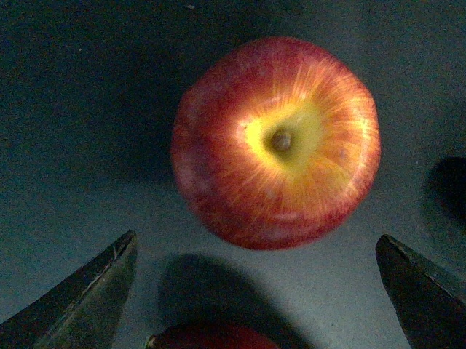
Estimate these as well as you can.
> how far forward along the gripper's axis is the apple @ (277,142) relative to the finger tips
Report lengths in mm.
11 millimetres
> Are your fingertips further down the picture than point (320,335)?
no
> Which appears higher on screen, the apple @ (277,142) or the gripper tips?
the apple @ (277,142)
